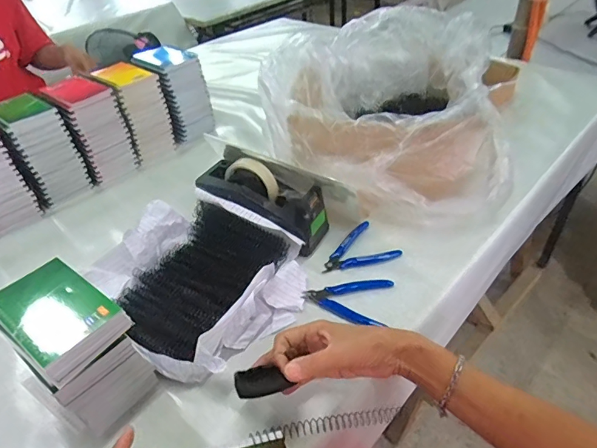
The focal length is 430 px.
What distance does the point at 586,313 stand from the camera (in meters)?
1.46

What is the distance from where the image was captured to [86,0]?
2.21m

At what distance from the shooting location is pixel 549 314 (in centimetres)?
143.5

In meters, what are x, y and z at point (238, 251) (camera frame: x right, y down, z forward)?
(-0.089, 0.040, 0.639)

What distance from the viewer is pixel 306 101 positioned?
0.67 metres

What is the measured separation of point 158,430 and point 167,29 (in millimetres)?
1942

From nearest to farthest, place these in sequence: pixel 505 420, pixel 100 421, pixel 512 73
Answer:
pixel 505 420
pixel 100 421
pixel 512 73

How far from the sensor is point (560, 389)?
4.028ft

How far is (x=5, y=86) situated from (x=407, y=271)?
1084 millimetres

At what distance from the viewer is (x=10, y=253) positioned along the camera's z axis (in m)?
0.70

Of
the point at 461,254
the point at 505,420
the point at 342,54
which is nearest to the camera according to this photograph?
the point at 505,420

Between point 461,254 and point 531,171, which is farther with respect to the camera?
point 531,171

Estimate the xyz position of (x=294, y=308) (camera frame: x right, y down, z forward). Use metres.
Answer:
(-0.005, 0.114, 0.580)

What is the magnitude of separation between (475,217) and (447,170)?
10.5cm

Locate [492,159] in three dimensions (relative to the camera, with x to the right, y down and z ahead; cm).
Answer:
(27.8, -9.3, 61.4)

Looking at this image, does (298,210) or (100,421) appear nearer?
(100,421)

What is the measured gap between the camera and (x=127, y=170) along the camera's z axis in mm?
867

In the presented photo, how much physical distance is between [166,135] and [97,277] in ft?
1.31

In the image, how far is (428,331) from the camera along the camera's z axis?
56.9 centimetres

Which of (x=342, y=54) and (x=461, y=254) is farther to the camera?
(x=342, y=54)

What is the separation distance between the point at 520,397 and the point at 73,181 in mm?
785

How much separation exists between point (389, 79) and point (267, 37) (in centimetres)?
89.4

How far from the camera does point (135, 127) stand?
0.85 meters
